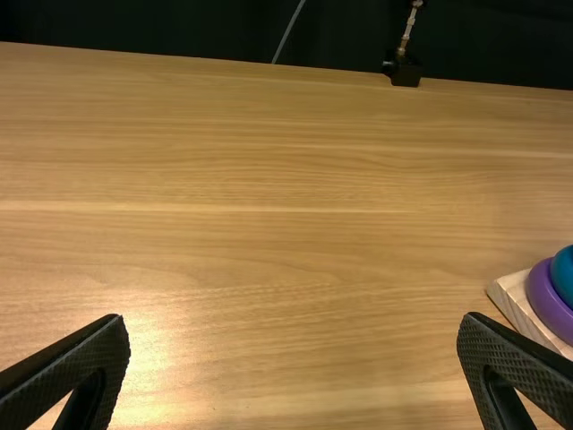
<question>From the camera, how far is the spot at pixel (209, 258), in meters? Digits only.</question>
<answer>0.26</answer>
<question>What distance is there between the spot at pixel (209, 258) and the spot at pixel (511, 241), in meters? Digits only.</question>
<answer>0.27</answer>
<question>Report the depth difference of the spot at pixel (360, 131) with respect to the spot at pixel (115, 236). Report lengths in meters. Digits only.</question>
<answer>0.17</answer>
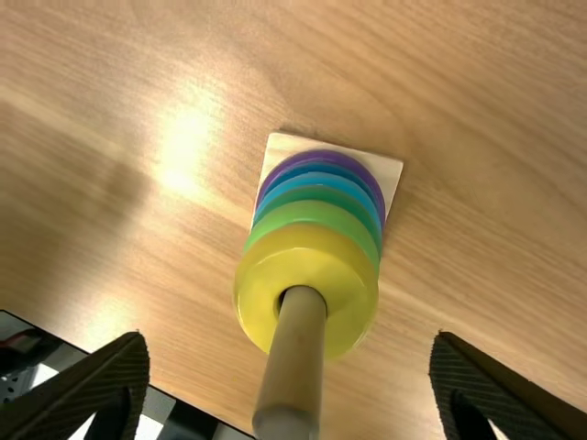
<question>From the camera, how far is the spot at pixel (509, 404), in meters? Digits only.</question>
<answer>0.06</answer>
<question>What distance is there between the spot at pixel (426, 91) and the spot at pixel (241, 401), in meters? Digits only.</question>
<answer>0.28</answer>
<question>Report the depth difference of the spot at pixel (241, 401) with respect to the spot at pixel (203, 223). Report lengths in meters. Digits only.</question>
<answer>0.05</answer>
